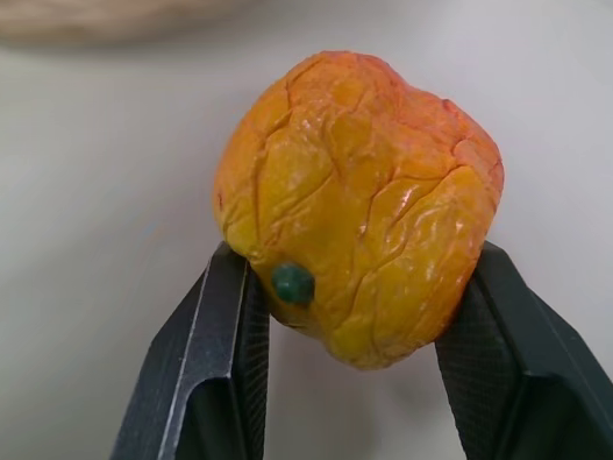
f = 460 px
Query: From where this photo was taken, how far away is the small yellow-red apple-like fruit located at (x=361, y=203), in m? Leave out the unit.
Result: 0.070
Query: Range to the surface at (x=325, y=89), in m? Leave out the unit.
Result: 0.076
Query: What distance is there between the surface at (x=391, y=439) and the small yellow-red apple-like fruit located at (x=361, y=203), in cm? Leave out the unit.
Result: 4.7
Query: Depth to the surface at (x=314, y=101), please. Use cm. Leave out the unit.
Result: 7.4
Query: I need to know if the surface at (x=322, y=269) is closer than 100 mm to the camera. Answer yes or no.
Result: yes
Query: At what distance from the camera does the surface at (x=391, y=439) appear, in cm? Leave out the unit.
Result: 8.7
